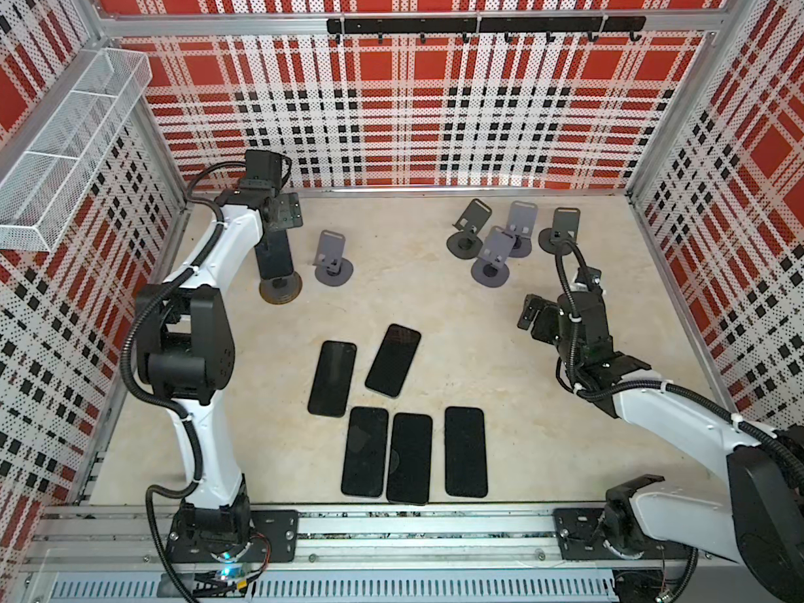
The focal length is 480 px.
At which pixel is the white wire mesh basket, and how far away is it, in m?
(44, 189), 0.717 m
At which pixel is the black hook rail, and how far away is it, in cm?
(506, 27), 89.9 cm
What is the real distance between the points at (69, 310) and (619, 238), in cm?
115.2
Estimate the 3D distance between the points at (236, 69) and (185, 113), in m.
0.179
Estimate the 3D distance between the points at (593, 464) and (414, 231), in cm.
59.6
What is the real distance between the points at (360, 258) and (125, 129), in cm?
58.4
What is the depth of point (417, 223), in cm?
118.1
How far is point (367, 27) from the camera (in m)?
0.898
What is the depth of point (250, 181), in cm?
76.4
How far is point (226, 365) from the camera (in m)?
0.566
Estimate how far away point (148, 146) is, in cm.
110.8
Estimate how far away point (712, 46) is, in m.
0.937
